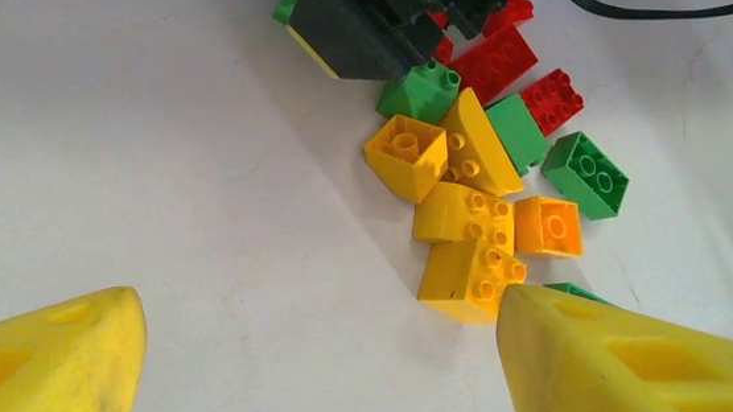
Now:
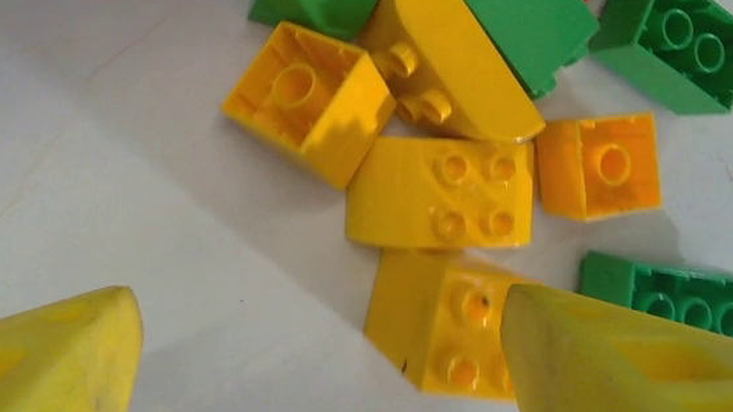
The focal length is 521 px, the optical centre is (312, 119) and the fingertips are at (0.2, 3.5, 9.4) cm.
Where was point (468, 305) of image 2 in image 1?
[489, 256]
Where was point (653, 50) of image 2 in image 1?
[576, 171]
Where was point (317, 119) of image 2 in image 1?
[419, 156]
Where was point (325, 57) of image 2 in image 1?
[421, 131]
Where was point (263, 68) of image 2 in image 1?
[388, 131]
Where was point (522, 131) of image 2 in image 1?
[514, 188]
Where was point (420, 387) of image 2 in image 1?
[463, 299]
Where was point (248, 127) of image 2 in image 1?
[378, 157]
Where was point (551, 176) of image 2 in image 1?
[523, 227]
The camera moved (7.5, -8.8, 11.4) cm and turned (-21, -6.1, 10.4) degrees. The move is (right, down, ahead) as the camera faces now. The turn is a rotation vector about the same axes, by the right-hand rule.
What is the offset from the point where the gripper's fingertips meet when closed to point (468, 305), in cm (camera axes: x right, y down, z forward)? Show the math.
Same point in image 1: (489, 256)
Lens distortion: small
Without the rotation = (489, 256) rotated by (21, 6.1, -10.4) degrees = (555, 24)
Parallax in y = 24 - 305 = -281 px
Pixels from centre = 24 - 119 = -95 px
Depth = (focal length * move down - pixels from centre * move ahead) / parallax = (521 * (-8.8) - (-95) * 11.4) / (-281) = (-4584.8 - (-1083)) / (-281) = -3501.8 / (-281) = 12.5 cm
Right of the camera = (x - centre x) * depth / focal length = (468 - 312) * 12.5 / 521 = 3.7 cm
Down from the camera = (y - centre y) * depth / focal length = (305 - 119) * 12.5 / 521 = 4.5 cm
Offset = (right, down, depth) - fingertips = (3.7, 4.5, 12.5) - (0.2, 3.5, 9.4) = (3.5, 1.0, 3.1) cm
Between the fingers? no
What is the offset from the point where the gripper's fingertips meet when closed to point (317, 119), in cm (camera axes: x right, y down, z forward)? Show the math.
Same point in image 1: (419, 156)
Lens distortion: small
Without the rotation = (419, 156) rotated by (21, 6.1, -10.4) degrees = (473, -68)
Parallax in y = -68 - 119 = -187 px
Pixels from centre = -68 - 119 = -187 px
Depth = (focal length * move down - pixels from centre * move ahead) / parallax = (521 * (-8.8) - (-187) * 11.4) / (-187) = (-4584.8 - (-2131.8)) / (-187) = -2453 / (-187) = 13.1 cm
Right of the camera = (x - centre x) * depth / focal length = (317 - 312) * 13.1 / 521 = 0.1 cm
Down from the camera = (y - centre y) * depth / focal length = (119 - 119) * 13.1 / 521 = 0.0 cm
Offset = (right, down, depth) - fingertips = (0.1, 0.0, 13.1) - (0.2, 3.5, 9.4) = (-0.1, -3.5, 3.7) cm
Between the fingers? no
